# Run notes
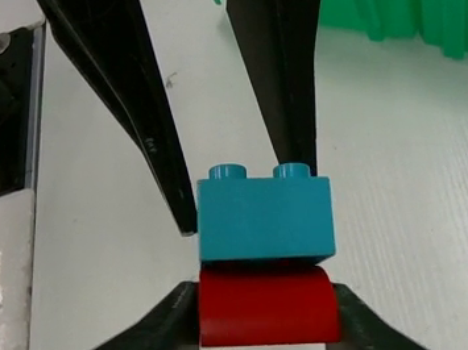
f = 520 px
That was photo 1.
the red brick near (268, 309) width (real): 1.8 cm.
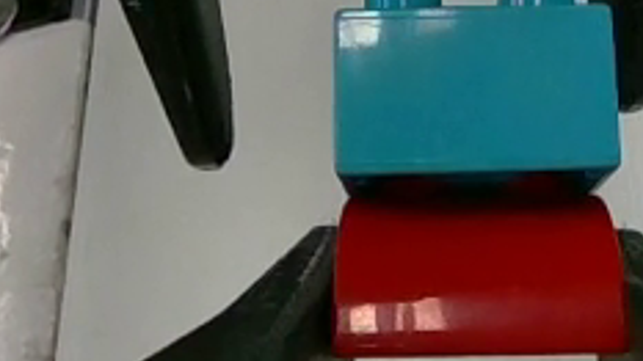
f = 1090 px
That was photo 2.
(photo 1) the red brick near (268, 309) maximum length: 3.2 cm.
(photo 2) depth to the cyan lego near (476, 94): 11.9 cm.
